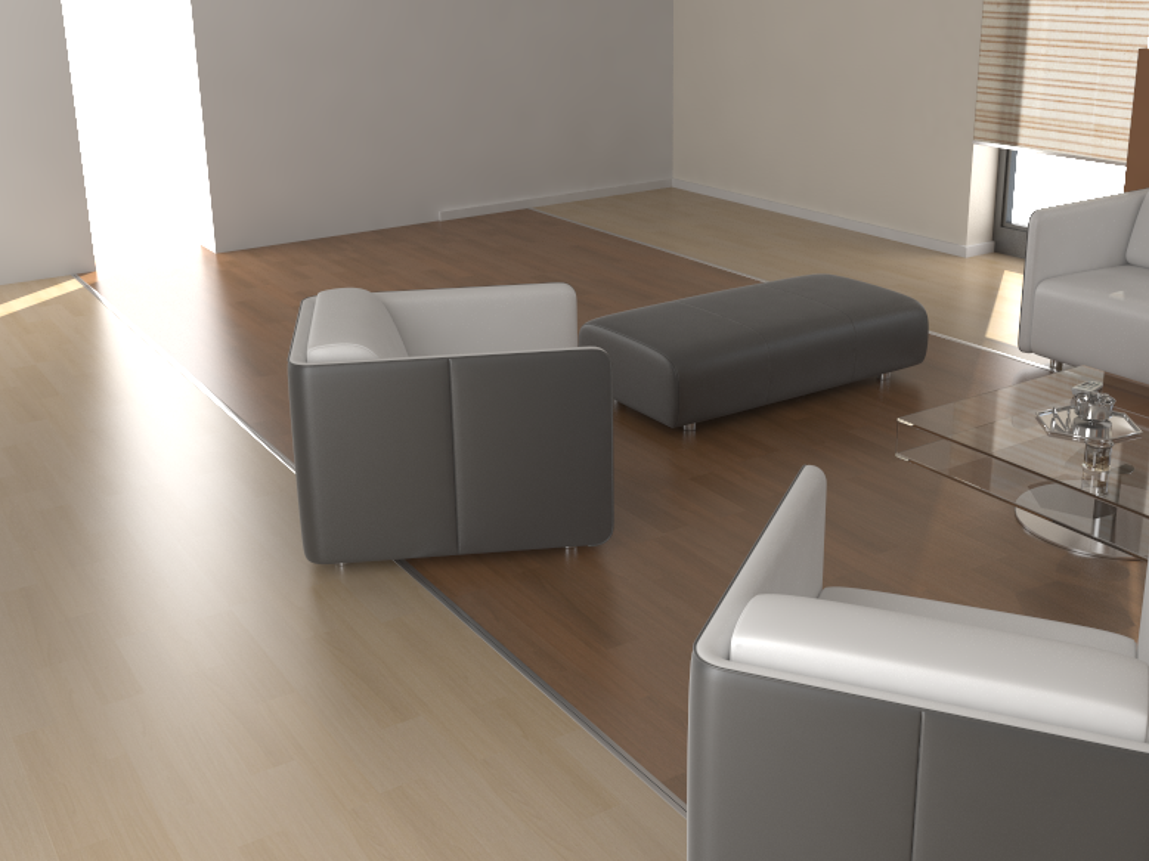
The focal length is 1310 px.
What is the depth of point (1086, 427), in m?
4.013
